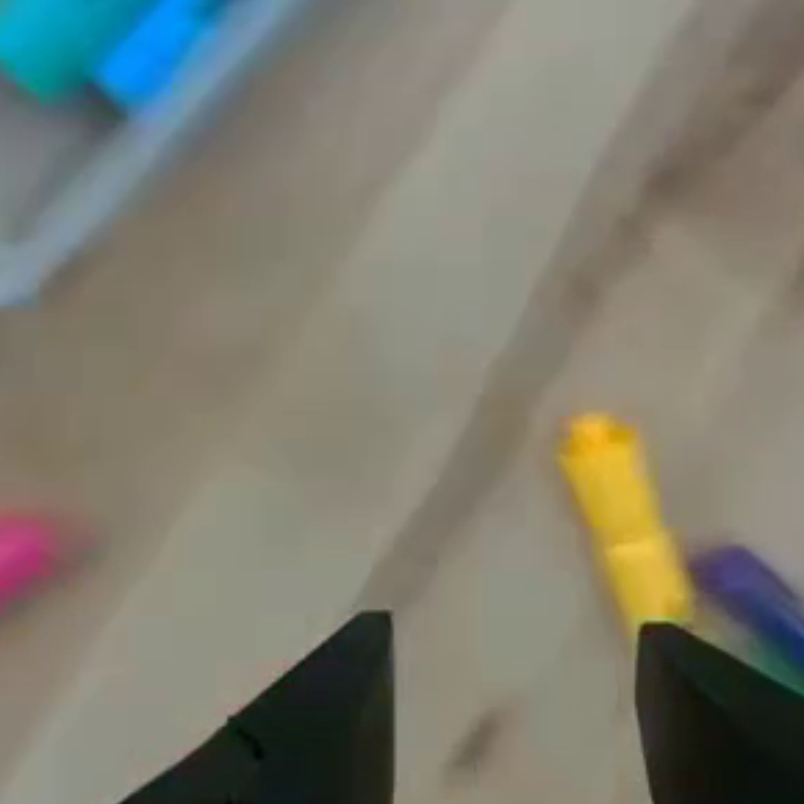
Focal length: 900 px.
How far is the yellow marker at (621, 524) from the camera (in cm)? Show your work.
True size ≈ 1.8 cm
Endpoints: (589, 536), (662, 509)
Apparent size = sqrt((662 - 589)^2 + (536 - 509)^2) = 78 px
Distance = focal length * true size / apparent size = 900 * 1.8 / 78 = 20.8 cm
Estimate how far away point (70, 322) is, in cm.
17.8
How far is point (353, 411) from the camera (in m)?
0.19
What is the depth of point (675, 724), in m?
0.09
